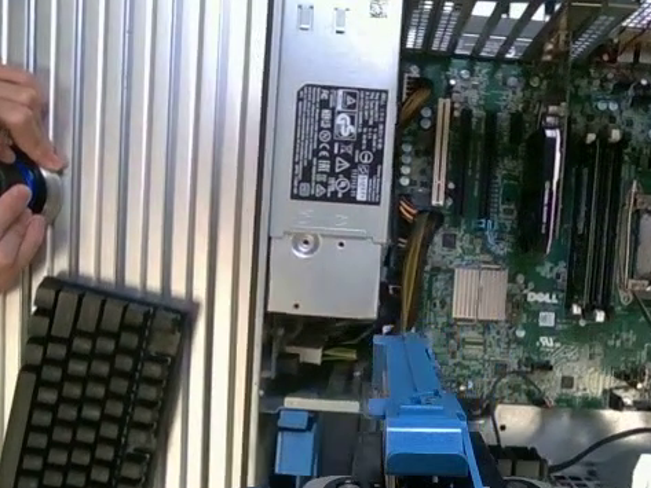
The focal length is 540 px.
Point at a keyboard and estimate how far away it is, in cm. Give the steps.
Pixel: (79, 444)
Opposite edges: (5, 440), (149, 473)
Size in pixels = √((149 - 5)² + (473 - 440)²) = 148 px
True size ≈ 12.0 cm
Distance from the camera = focal length × true size / size in pixels = 540 × 12.0 / 148 = 43.8 cm
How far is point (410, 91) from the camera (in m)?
0.39
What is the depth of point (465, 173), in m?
0.45
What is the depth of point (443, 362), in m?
0.46
